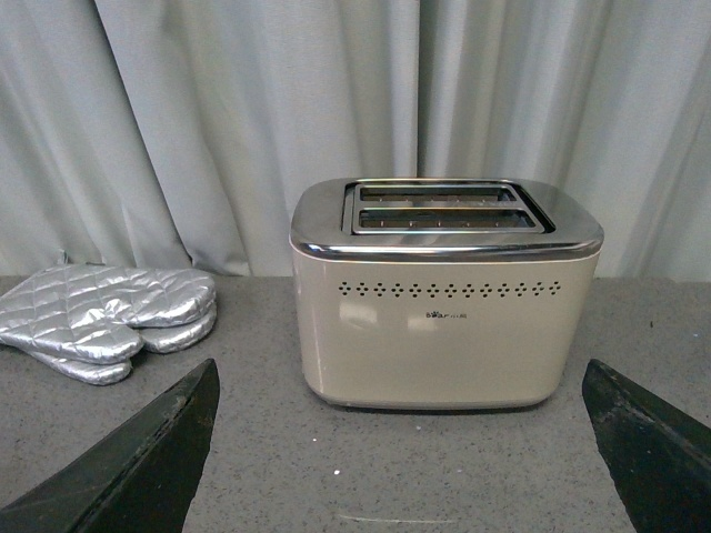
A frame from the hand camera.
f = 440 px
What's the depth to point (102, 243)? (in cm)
Close to 61.6 cm.

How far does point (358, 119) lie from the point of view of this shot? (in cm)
Its depth is about 52.3 cm.

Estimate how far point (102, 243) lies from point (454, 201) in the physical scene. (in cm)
Just about 49.6 cm.

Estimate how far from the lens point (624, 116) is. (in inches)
Looks like 20.7 in.

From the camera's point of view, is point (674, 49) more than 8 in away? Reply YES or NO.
YES

